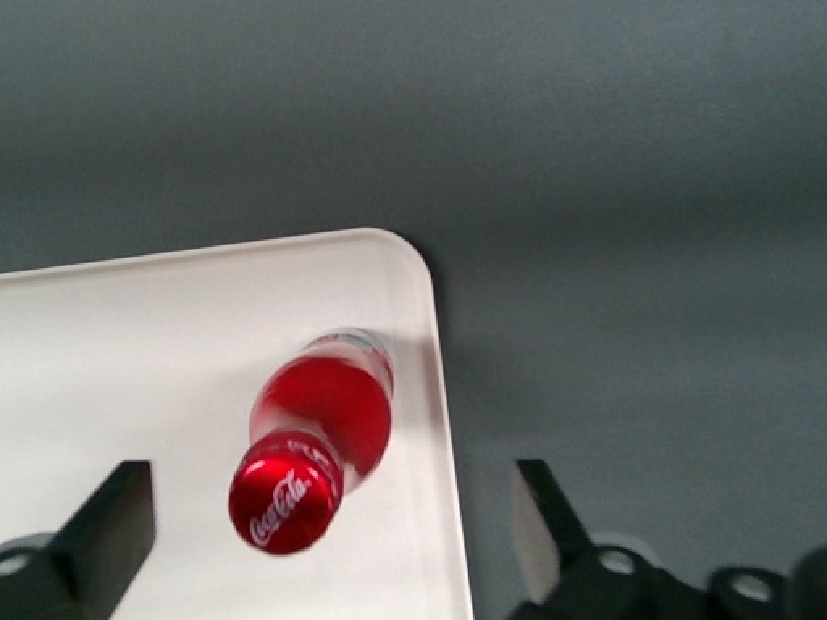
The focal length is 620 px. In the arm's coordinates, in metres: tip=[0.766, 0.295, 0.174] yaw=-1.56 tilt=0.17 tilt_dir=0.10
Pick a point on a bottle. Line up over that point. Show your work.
Bottle: at (320, 412)
Where the gripper would land: (328, 469)
Gap right in the image ≈ -0.005 m
Gap up in the image ≈ 0.006 m
Image right, in the arm's axes = (cos(yaw), sin(yaw)) = (cos(-1.56), sin(-1.56)) = (0.011, -1.000)
Image up, in the arm's axes = (-sin(yaw), cos(yaw)) = (1.000, 0.011)
Move = gap right * image right + gap up * image up = -0.005 * (0.011, -1.000) + 0.006 * (1.000, 0.011) = (0.006, 0.005) m
New position = tip + move = (0.766, 0.295) + (0.006, 0.005) = (0.772, 0.300) m
Distance to move = sqrt(0.006^2 + 0.005^2) = 0.008 m
Lined up to begin with (within 0.02 m)? 0.008 < 0.02, so yes
